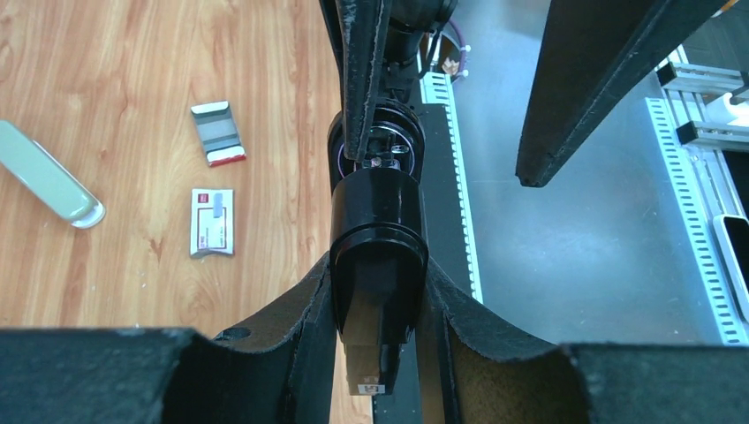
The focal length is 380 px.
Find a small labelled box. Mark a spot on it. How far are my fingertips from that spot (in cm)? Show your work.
Where the fingertips would meet: pixel (377, 260), depth ≈ 14.9 cm
Small labelled box: pixel (222, 147), depth ≈ 40.3 cm
Ahead = object depth − fingertip depth = 40.3 − 14.9 = 25.4 cm
Right of the fingertips ≈ -16.7 cm
Down from the fingertips ≈ -8.9 cm
Total distance = √(ahead² + right² + down²) = √(25.4² + (-16.7)² + (-8.9)²) = 31.7 cm
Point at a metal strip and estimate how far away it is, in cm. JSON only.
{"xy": [435, 81], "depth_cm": 50.8}
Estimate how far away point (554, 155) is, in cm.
12.0
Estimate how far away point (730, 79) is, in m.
0.639
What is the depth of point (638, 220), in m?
0.523
